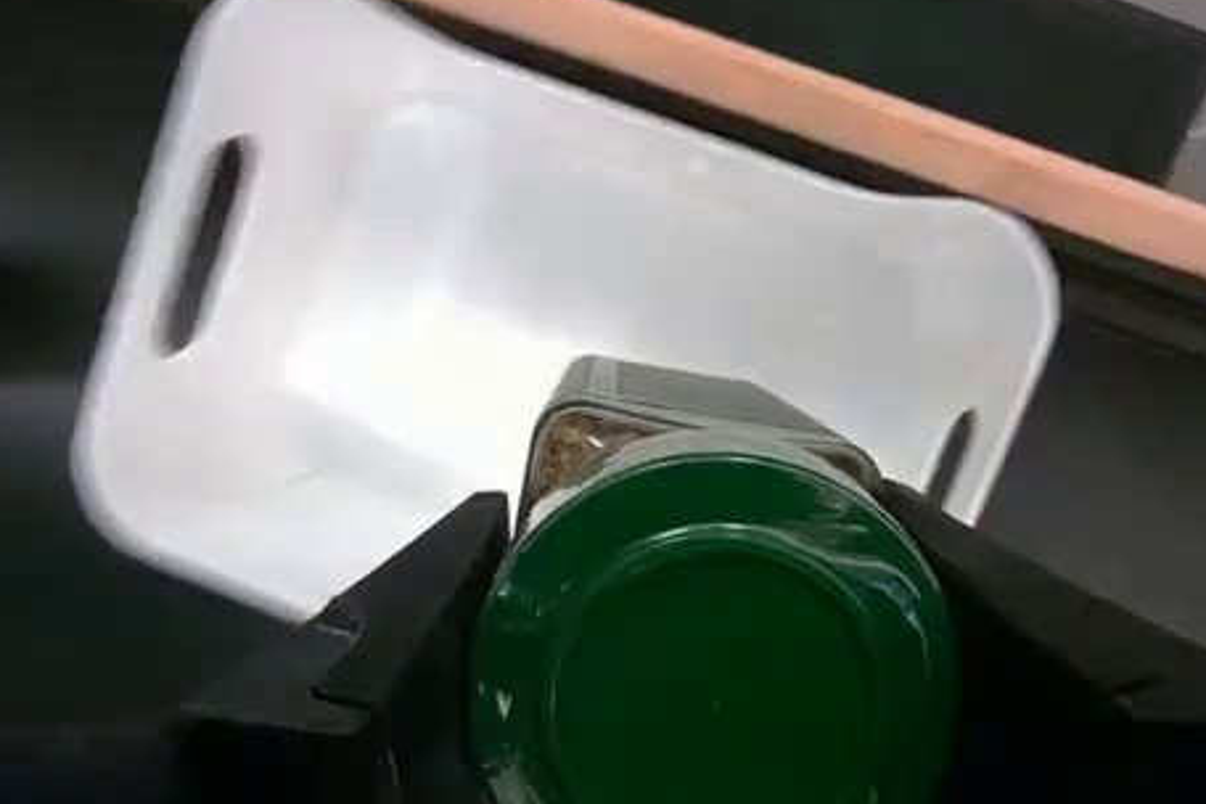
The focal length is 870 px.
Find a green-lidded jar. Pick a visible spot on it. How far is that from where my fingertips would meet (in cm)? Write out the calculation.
Where the fingertips would meet: at (702, 535), depth ≈ 10.9 cm
Green-lidded jar: at (710, 681), depth ≈ 7.7 cm
Ahead = object depth - fingertip depth = 7.7 - 10.9 = -3.2 cm
Right of the fingertips ≈ -0.2 cm
Down from the fingertips ≈ 0.8 cm
Distance = √(ahead² + right² + down²) = √((-3.2)² + (-0.2)² + 0.8²) = 3.3 cm
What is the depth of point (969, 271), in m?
0.189
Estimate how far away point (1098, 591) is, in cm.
25.9
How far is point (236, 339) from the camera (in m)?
0.238
